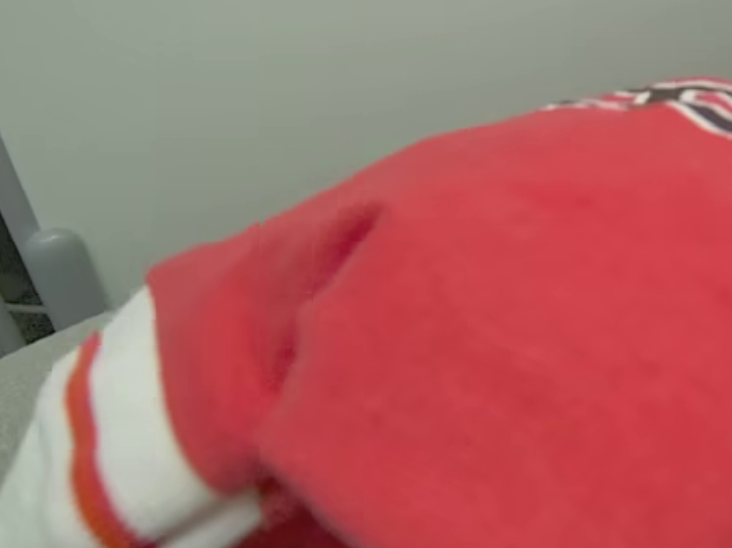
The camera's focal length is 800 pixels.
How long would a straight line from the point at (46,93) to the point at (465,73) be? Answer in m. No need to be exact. 0.33 m
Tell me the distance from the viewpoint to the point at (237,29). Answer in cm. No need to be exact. 61 cm
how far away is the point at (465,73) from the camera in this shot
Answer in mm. 715 mm
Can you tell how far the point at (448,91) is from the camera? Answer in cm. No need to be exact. 72 cm
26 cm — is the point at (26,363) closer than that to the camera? No
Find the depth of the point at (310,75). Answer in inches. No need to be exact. 26 in
